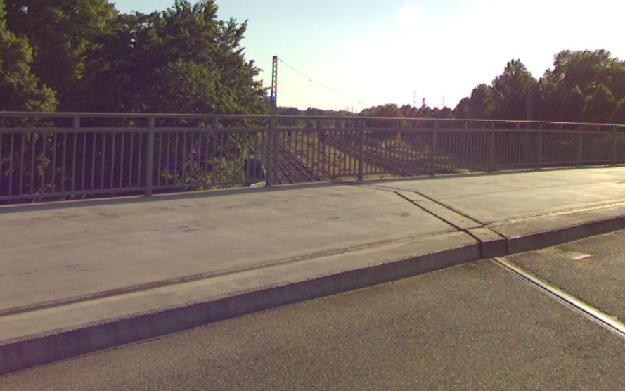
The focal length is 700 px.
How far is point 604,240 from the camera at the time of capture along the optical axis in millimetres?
9131

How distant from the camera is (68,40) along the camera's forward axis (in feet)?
144

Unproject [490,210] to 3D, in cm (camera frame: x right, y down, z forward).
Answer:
(237, 17, 980)

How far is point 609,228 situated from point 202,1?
31.0 metres

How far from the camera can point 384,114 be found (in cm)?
1384

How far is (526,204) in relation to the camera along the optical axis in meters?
10.6

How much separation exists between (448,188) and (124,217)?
20.4 ft

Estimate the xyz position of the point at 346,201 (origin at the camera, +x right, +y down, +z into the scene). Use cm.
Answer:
(46, 7, 1020)

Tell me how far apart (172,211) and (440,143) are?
8.14 m

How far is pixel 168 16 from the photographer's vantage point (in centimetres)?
3632

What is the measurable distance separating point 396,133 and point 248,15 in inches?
1013

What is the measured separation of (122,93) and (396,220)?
86.2 feet

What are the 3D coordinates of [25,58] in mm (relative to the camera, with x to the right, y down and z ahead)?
(-16049, -7292, 37138)

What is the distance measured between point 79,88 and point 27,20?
50.8ft

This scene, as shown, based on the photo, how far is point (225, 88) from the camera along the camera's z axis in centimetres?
3333

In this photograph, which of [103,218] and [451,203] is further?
[451,203]

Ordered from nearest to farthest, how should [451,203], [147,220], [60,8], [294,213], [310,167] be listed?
[147,220] < [294,213] < [451,203] < [310,167] < [60,8]

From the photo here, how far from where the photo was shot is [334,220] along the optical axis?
8474 millimetres

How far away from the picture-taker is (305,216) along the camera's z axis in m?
8.66

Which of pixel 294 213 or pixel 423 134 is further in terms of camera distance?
pixel 423 134

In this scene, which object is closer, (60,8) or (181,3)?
(181,3)

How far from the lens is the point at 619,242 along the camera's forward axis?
9.02 meters

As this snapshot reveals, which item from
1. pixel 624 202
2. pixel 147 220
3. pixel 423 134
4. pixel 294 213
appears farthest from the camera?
pixel 423 134
